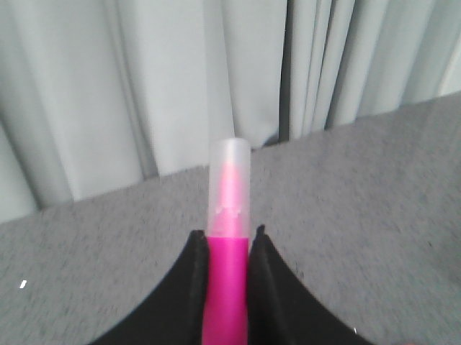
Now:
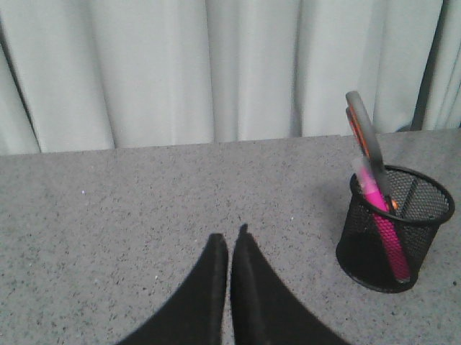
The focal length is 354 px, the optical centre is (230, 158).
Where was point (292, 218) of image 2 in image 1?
hidden
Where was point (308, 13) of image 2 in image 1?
[123, 31]
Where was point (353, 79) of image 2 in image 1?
[200, 105]
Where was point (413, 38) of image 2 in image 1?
[261, 44]
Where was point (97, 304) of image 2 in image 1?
out of view
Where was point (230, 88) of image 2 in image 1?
[39, 141]
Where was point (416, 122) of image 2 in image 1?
[283, 130]
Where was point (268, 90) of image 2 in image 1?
[93, 135]
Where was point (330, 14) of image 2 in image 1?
[150, 32]
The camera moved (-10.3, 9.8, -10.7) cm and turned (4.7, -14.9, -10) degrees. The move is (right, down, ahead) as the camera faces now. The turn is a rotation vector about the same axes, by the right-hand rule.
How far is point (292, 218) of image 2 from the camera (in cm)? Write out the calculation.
In image 1: hidden, so can't triangulate
Depth by eye ≈ 43.3 cm
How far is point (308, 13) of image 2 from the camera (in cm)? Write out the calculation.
In image 1: (123, 31)
Lens distortion: small
Corrected for the turn = (123, 31) rotated by (-4.7, 14.9, 10) degrees = (239, 59)
Shift in x = 239 − 308 = -69 px
Pixels from centre = 239 − 230 = 9 px
Depth = (focal length × move right − pixels from centre × move ahead) / shift = (354 × (-10.3) − 9 × (-10.7)) / (-69) = (-3646.2 − (-96.3)) / (-69) = -3549.9 / (-69) = 51.4 cm
